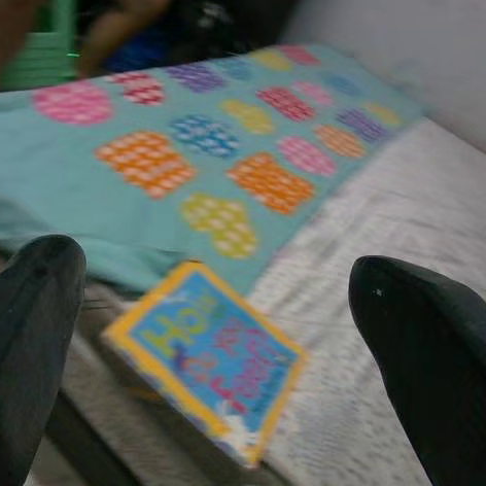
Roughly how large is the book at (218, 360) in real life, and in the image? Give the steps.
True size: about 18.5 cm
Opposite edges: (147, 294), (279, 416)
Size in the image = sqrt((279 - 147)^2 + (416 - 294)^2) = 180 px
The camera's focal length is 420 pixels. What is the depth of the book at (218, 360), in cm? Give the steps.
Distance from the camera = focal length * true size / size in the image = 420 * 18.5 / 180 = 43.2 cm
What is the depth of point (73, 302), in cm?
9.4
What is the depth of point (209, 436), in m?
0.380
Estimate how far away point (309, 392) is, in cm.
46.2
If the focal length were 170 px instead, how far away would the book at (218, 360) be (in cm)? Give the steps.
Distance from the camera = focal length * true size / size in the image = 170 * 18.5 / 180 = 17.5 cm
